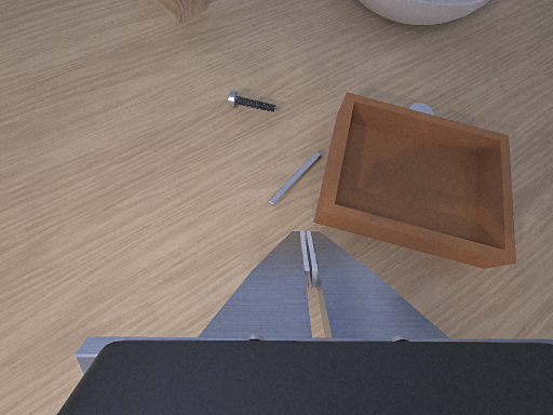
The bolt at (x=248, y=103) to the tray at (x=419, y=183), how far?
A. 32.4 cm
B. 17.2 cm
B.
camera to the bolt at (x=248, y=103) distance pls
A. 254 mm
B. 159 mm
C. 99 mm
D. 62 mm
A.
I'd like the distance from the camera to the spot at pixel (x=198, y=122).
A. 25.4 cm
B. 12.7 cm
A.
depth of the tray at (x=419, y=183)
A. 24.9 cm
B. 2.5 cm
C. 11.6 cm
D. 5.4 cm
A.
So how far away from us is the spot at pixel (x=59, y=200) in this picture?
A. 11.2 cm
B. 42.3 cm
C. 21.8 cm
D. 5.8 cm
C.
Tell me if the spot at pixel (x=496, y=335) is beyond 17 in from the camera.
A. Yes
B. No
B.
